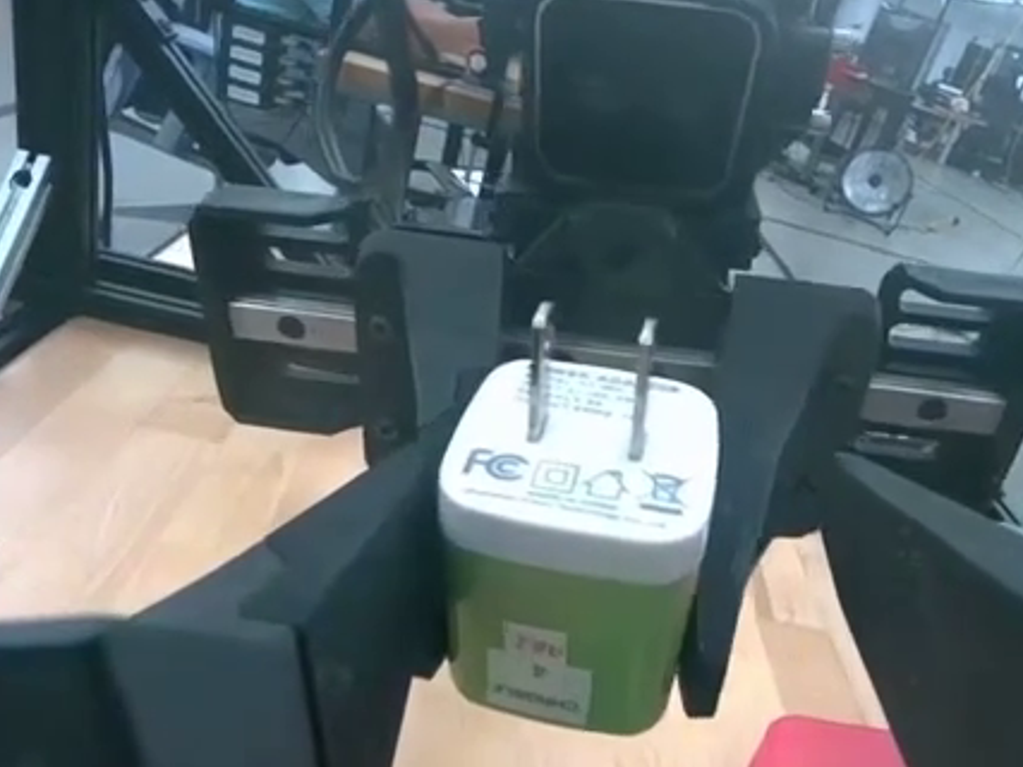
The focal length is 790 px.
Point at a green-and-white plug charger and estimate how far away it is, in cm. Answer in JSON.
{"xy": [578, 468], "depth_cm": 9.3}
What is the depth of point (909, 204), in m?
4.850
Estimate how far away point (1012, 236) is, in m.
4.645
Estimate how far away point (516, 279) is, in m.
0.175
